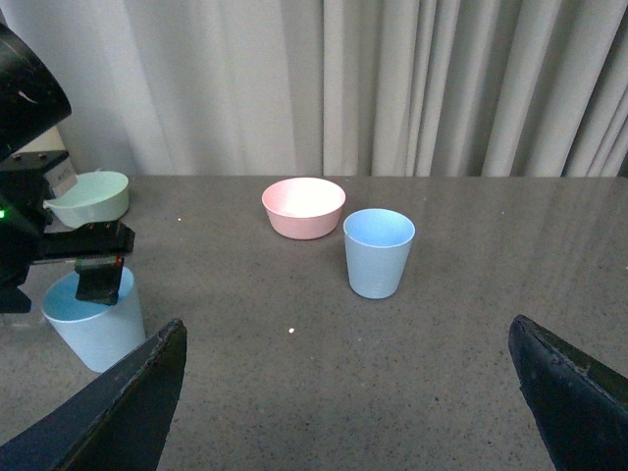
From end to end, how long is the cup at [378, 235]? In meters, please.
roughly 0.104 meters
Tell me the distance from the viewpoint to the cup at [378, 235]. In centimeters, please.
roughly 46.2 centimeters
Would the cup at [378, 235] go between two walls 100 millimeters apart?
yes
